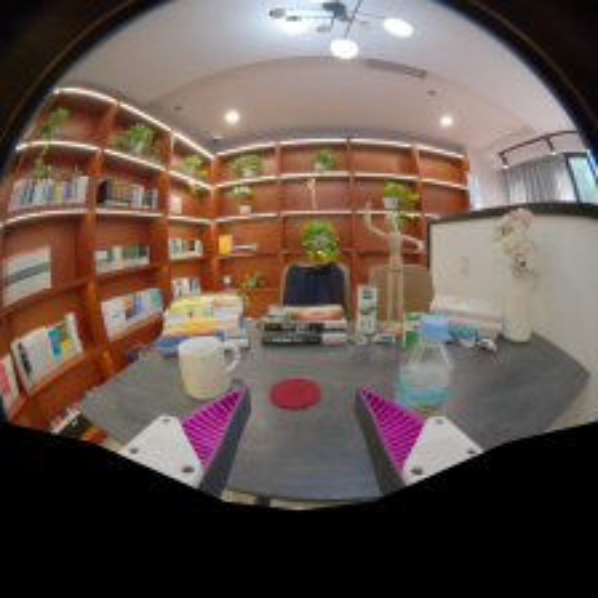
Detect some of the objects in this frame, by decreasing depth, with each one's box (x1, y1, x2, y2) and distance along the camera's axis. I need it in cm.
1. green potted plant: [240, 272, 264, 307], 262.4 cm
2. green potted plant: [227, 187, 254, 214], 240.7 cm
3. green potted plant: [302, 219, 339, 262], 231.2 cm
4. green potted plant: [230, 155, 264, 176], 223.0 cm
5. green potted plant: [312, 150, 336, 174], 219.1 cm
6. green potted plant: [382, 182, 419, 211], 212.9 cm
7. green potted plant: [182, 155, 208, 176], 190.9 cm
8. black office chair: [280, 262, 352, 318], 122.2 cm
9. book: [262, 331, 347, 344], 57.9 cm
10. red round coaster: [270, 379, 320, 408], 37.1 cm
11. white mug: [179, 336, 240, 400], 33.7 cm

